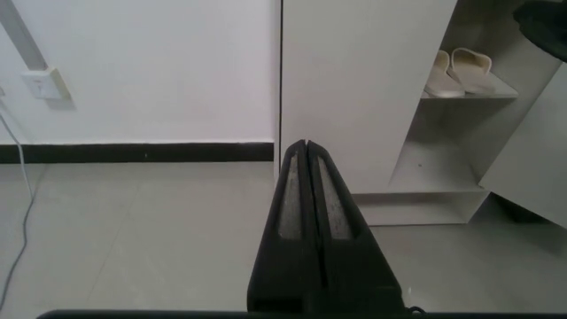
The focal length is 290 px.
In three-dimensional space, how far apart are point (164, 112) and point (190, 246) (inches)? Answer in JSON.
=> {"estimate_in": 13.1}
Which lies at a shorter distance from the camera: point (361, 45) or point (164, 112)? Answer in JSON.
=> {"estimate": "point (361, 45)"}
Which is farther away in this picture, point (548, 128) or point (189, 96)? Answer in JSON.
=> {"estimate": "point (189, 96)"}
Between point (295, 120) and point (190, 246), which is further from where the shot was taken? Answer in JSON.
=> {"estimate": "point (190, 246)"}
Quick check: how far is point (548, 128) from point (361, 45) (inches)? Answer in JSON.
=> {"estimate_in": 14.0}
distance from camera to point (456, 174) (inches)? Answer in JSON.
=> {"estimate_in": 25.1}
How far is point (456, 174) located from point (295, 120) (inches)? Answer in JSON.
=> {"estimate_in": 16.2}
